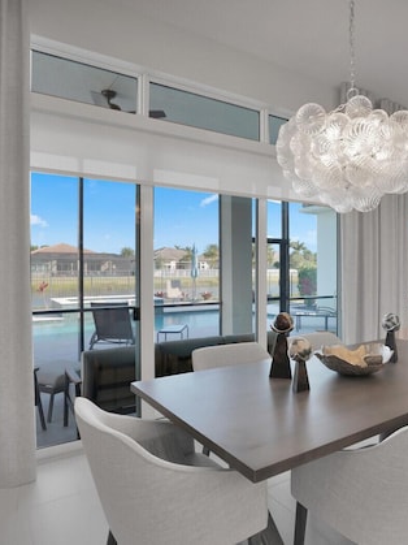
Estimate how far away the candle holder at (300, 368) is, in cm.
172.2
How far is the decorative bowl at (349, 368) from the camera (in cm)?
192.1
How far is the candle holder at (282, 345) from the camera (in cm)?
196.0
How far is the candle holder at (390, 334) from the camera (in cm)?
230.3
